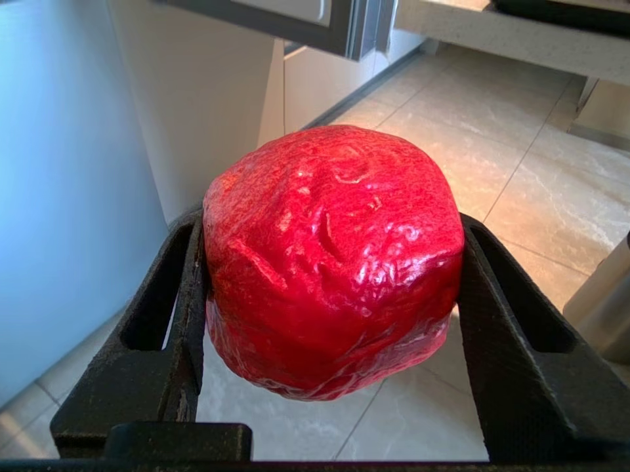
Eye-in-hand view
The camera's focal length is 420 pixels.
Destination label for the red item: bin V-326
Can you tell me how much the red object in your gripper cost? I can't tell what it cost, because the photo doesn't show a price.
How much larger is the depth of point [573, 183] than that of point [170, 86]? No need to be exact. 2 feet
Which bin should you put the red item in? The red item should go in bin V-326.
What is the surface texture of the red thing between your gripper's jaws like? Its surface is wrinkled and creased.
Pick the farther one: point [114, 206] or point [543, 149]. Point [543, 149]
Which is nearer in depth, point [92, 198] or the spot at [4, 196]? The spot at [4, 196]
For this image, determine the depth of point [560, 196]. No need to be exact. 5 feet
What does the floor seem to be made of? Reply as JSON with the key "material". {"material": "tile"}
